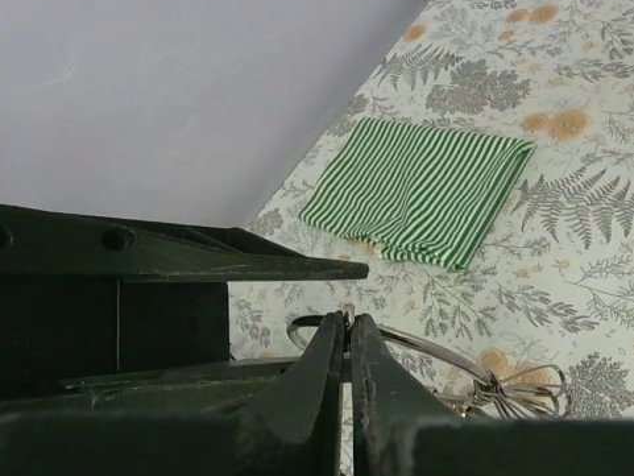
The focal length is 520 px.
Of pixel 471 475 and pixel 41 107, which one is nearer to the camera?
pixel 471 475

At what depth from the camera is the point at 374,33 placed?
925 millimetres

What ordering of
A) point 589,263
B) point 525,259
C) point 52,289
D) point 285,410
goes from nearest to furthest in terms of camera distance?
point 285,410
point 52,289
point 589,263
point 525,259

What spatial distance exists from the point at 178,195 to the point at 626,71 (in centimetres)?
63.6

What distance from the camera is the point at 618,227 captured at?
1.607 feet

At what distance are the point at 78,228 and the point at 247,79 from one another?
2.299ft

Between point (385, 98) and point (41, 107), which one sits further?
point (385, 98)

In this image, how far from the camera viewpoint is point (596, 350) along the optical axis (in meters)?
0.441

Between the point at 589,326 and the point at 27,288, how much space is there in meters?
0.454

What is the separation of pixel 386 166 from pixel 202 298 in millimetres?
521

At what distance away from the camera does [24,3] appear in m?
0.632

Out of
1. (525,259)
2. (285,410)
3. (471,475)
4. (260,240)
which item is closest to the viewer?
(471,475)

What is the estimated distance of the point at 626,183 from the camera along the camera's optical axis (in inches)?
20.04

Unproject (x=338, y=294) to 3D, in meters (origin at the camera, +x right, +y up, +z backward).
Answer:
(0.027, -0.071, -0.647)

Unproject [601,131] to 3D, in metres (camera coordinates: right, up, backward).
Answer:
(0.319, 0.120, -0.559)

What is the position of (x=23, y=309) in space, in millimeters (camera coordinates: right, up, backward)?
(-91, -22, -165)

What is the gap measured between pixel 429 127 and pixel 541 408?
0.399 meters

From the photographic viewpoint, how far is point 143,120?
75.3 cm

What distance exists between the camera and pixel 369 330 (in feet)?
0.406

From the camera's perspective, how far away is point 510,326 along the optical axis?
49.9 cm

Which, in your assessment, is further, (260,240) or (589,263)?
(589,263)

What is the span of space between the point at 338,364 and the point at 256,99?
78.3 centimetres

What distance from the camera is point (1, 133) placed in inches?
26.09
